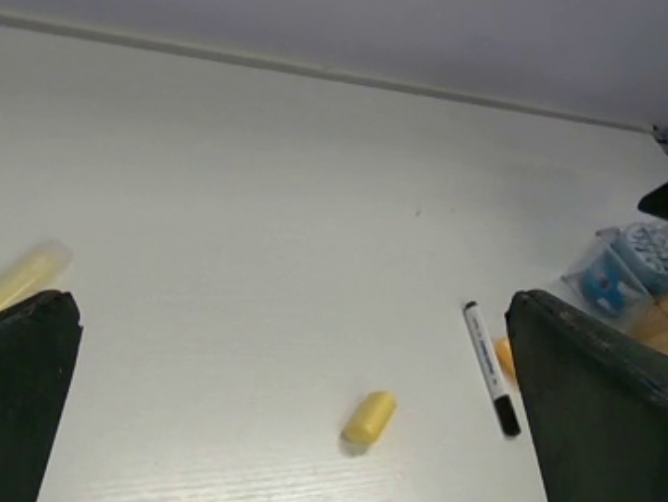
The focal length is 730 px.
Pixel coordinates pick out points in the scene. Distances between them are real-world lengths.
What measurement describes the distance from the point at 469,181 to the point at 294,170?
0.202m

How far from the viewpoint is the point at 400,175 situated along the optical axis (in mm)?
724

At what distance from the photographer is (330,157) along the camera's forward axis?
69.8cm

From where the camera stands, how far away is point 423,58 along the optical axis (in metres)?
0.855

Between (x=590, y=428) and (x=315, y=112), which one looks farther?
(x=315, y=112)

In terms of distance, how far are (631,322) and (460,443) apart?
0.238 meters

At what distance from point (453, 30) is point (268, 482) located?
1.883 feet

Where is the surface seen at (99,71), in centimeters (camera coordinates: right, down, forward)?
(-21.4, -16.4, 65.3)

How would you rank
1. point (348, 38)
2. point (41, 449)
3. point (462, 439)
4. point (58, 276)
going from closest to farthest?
point (41, 449) → point (58, 276) → point (462, 439) → point (348, 38)

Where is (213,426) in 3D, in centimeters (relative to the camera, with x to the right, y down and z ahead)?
(-7.8, 11.3, 47.1)

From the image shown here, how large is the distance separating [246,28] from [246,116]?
0.132m

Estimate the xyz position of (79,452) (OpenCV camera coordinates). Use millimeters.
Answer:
(-150, 118, 427)

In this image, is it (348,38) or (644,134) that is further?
(644,134)

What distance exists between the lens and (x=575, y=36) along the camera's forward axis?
88.1 centimetres

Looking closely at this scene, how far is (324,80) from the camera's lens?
2.576 feet

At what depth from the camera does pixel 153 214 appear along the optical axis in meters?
0.567

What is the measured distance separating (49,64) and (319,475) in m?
0.425

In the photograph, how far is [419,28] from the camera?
820 millimetres

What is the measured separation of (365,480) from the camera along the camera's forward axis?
1.605 ft

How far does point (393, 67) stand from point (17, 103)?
0.436m

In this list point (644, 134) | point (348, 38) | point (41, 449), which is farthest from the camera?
point (644, 134)

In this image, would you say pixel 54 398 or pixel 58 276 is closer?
pixel 54 398

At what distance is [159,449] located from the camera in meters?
0.447
